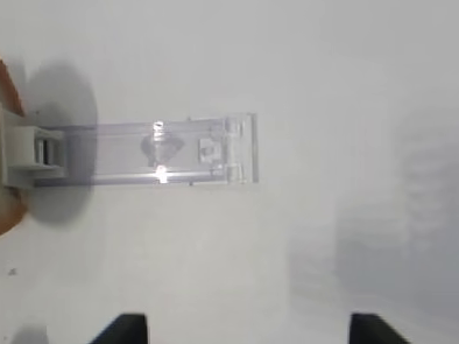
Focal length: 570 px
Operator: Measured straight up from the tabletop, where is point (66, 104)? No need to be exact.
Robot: approximately 0 centimetres
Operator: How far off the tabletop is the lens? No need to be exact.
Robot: approximately 31 centimetres
